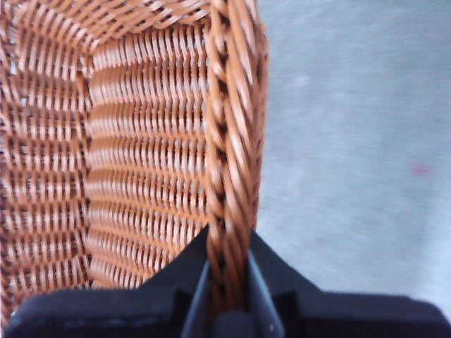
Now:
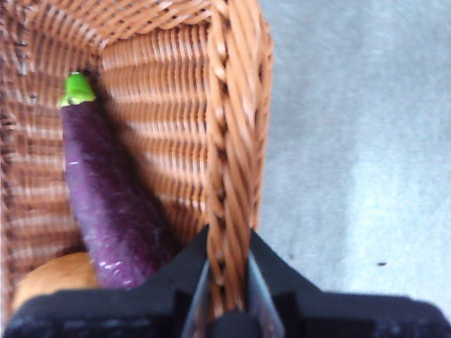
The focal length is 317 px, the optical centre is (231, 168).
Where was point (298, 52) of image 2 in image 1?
out of view
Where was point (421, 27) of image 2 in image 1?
out of view
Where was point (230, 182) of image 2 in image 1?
moved
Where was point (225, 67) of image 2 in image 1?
moved
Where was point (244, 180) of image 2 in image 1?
moved
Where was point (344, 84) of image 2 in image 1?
out of view
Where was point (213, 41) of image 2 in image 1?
moved
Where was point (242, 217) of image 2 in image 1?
moved
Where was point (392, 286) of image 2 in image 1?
out of view
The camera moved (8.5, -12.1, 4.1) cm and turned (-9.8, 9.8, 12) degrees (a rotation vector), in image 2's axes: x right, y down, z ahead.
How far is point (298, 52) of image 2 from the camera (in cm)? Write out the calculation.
Match in image 1: out of view, so can't triangulate
Depth ≈ 19.4 cm
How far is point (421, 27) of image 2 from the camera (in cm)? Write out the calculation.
Match in image 1: out of view, so can't triangulate
Depth ≈ 17.5 cm
